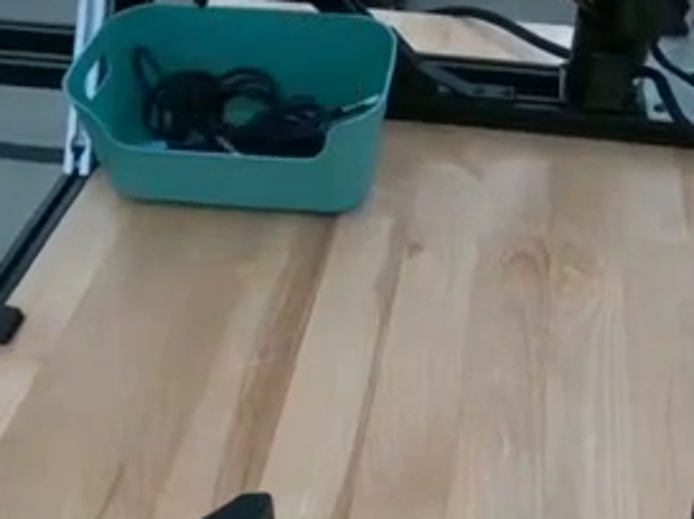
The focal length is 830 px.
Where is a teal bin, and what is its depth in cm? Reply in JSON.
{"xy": [326, 52], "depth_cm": 56.6}
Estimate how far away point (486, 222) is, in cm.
53.5
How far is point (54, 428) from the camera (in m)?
0.42
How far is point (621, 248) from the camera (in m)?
0.52
